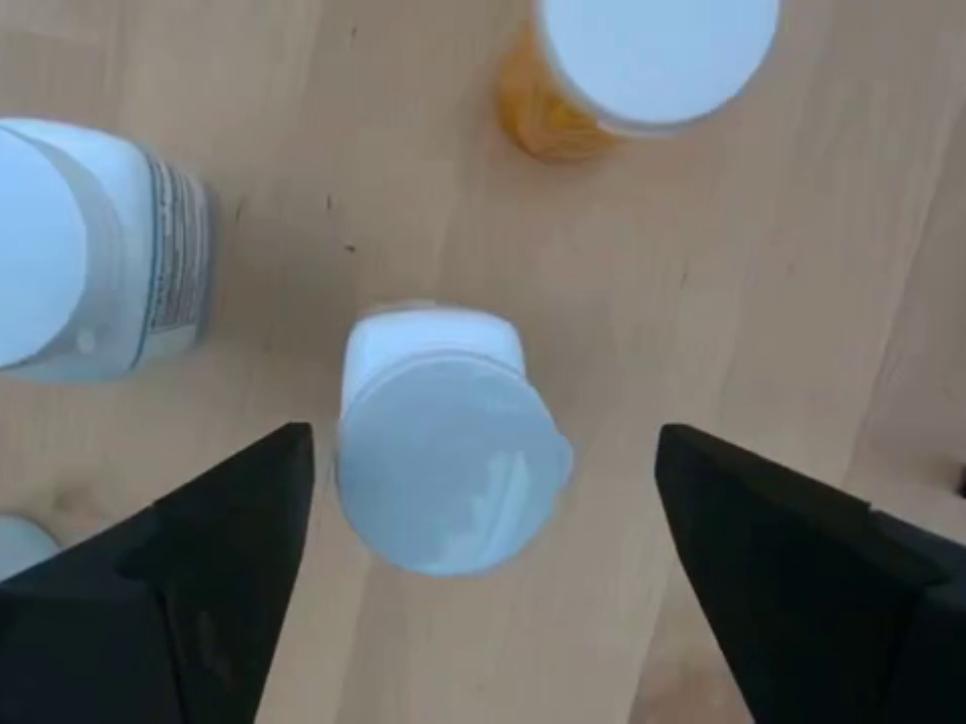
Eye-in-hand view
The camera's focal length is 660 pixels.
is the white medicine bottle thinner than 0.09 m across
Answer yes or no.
yes
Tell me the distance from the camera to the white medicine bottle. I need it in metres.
Relative to the camera, the white medicine bottle sits at a depth of 0.107 m.
